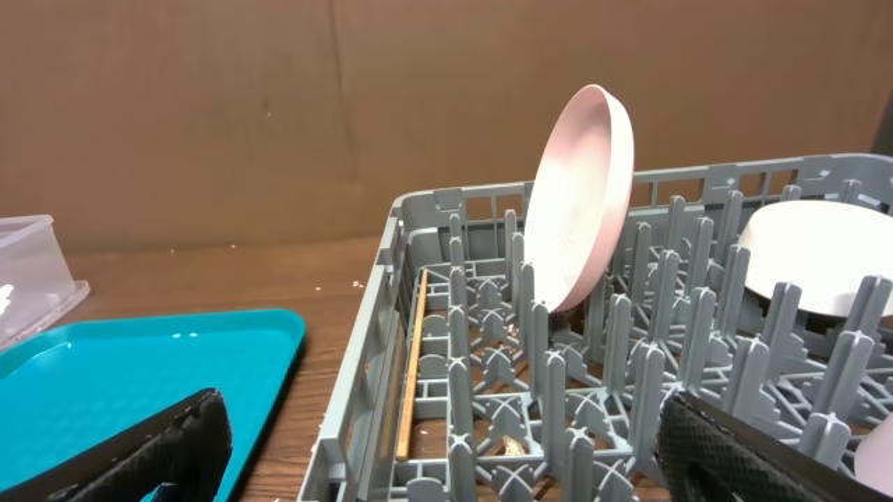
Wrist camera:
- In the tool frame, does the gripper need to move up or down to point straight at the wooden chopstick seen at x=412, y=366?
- Down
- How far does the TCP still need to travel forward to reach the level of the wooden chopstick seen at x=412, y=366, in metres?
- About 0.210 m
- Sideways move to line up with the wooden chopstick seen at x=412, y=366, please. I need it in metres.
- Left 0.025 m
